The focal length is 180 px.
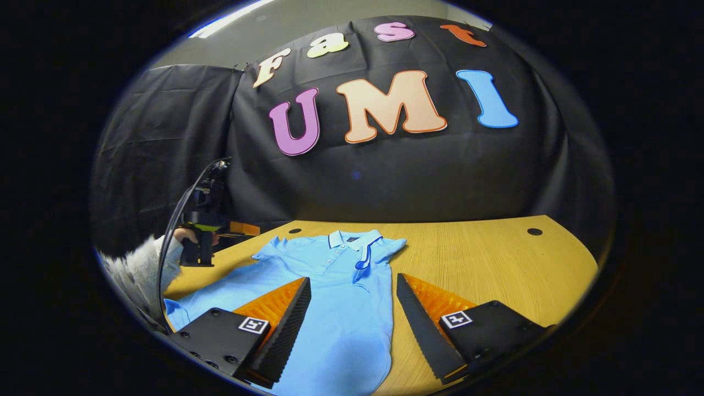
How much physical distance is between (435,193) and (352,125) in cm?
40.8

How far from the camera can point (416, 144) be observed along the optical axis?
53.1cm

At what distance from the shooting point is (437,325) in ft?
0.21

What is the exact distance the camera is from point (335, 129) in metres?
0.62

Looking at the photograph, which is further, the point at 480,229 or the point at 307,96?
the point at 307,96

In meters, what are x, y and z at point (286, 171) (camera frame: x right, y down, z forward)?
(-0.296, -0.163, 0.741)

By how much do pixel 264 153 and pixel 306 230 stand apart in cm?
48.0

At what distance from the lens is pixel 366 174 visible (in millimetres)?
627

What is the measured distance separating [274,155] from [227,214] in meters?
0.51

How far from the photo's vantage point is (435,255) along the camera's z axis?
0.36m

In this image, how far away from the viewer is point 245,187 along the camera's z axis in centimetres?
83.0

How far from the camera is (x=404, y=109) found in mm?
512

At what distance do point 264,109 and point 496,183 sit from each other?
3.554 ft

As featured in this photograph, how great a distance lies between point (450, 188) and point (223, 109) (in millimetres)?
1284

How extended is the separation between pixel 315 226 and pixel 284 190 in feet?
0.85

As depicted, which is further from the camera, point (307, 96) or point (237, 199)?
point (237, 199)

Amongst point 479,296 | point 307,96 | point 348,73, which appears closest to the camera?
point 479,296

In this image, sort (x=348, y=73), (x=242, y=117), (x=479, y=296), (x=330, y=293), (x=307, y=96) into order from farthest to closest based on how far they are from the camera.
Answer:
(x=242, y=117), (x=307, y=96), (x=348, y=73), (x=330, y=293), (x=479, y=296)

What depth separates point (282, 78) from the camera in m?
0.63

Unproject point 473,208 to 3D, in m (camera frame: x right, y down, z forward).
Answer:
(0.425, 0.019, 0.510)

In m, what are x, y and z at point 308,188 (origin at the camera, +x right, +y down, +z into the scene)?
(-0.187, -0.070, 0.732)

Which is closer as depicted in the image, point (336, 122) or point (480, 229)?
point (480, 229)

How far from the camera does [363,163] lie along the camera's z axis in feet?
2.03
